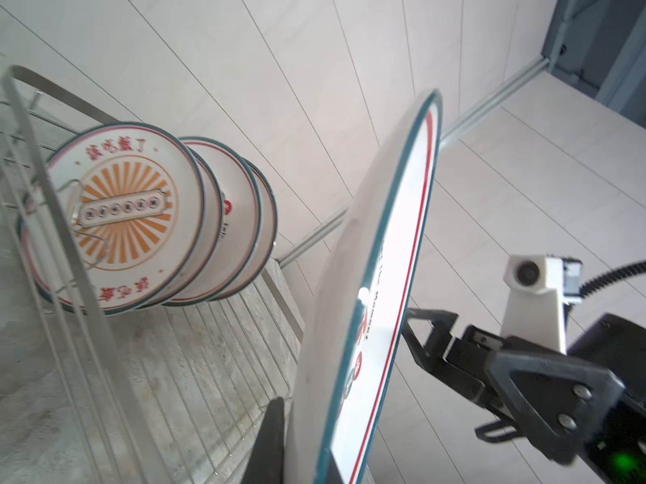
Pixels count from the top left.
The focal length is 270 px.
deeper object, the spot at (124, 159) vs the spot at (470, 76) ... the spot at (470, 76)
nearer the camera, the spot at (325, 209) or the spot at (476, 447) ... the spot at (476, 447)
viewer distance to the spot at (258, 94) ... 554mm
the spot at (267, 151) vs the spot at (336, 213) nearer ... the spot at (267, 151)
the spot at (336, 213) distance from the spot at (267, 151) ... 381mm
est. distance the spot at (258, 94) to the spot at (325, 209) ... 437mm
